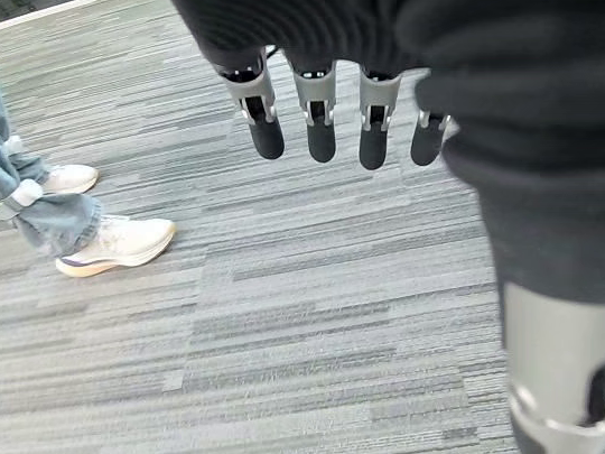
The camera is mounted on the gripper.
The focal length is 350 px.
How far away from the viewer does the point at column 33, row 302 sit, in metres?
0.732 metres

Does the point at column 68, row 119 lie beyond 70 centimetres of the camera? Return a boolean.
true

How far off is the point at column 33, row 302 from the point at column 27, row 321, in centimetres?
4.1 centimetres

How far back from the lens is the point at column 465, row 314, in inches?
19.3 inches

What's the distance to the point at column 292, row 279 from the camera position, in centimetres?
61.0 centimetres

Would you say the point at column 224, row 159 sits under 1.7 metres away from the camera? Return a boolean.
true

